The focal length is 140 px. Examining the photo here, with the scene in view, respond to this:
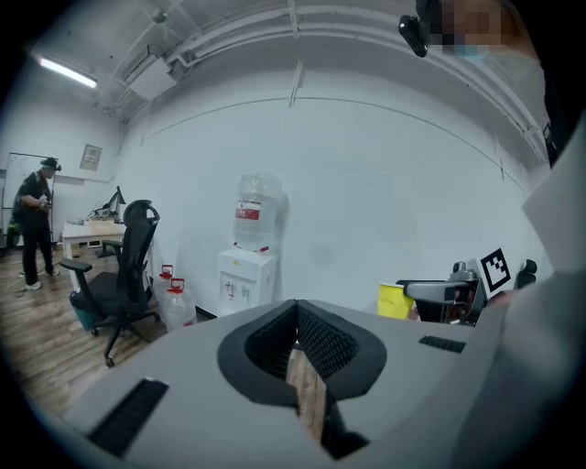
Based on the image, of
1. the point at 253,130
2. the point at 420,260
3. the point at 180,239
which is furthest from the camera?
the point at 180,239

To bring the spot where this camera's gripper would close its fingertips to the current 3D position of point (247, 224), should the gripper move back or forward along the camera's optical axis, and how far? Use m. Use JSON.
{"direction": "forward", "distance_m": 0.619}

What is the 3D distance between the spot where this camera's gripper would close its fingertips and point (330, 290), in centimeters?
90.0

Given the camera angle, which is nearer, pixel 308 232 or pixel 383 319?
pixel 383 319

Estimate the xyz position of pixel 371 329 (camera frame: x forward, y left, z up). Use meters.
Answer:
(0.064, -0.044, -0.054)

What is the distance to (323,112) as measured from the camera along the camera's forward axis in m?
0.85

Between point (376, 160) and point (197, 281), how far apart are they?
5.822ft

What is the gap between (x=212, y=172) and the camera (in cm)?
101.7

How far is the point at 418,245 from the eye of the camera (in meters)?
0.79

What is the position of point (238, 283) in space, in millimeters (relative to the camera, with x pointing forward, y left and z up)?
(736, 317, -284)

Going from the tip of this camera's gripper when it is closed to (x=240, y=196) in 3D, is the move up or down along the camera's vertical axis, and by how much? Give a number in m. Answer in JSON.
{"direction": "up", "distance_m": 0.266}

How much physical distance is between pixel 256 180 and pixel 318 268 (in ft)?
2.21

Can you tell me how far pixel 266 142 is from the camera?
0.93m

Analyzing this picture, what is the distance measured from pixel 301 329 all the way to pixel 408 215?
1074 mm

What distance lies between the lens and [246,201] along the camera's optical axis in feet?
2.36

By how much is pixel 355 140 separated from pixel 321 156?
0.924 ft

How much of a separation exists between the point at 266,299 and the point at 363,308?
69.3 centimetres

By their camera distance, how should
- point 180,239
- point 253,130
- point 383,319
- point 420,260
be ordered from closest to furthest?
point 383,319 < point 420,260 < point 253,130 < point 180,239

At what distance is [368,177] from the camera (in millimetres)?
831

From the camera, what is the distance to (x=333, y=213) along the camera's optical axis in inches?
34.70

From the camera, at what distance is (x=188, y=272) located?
1110 mm

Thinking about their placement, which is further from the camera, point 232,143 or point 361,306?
point 232,143

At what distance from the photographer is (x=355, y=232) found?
86.2 centimetres

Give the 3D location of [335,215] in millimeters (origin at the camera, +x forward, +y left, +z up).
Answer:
(880, -272, 119)

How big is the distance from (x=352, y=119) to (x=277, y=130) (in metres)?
0.57

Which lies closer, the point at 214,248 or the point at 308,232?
the point at 308,232

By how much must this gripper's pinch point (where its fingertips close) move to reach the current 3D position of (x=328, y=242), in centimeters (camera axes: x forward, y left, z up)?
(78.5, -21.8, -0.2)
